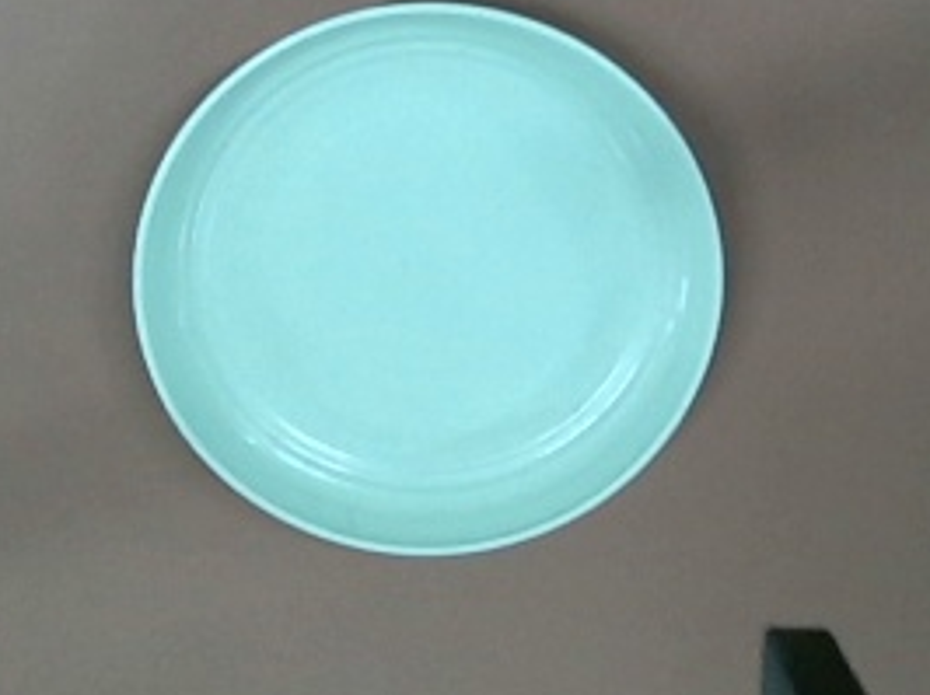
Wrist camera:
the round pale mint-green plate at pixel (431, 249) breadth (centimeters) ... 20
